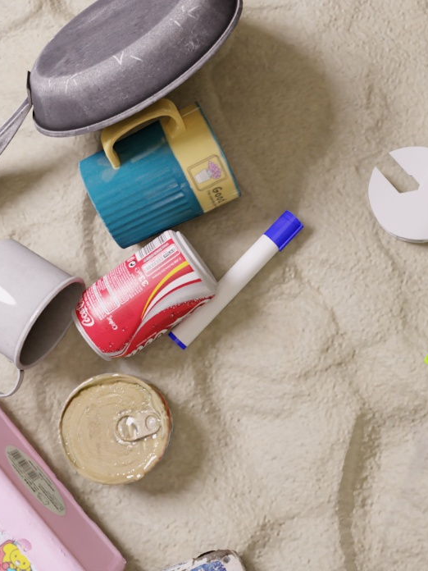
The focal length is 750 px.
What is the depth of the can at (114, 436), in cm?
59.4
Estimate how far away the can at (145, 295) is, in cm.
59.3
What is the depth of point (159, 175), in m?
0.545
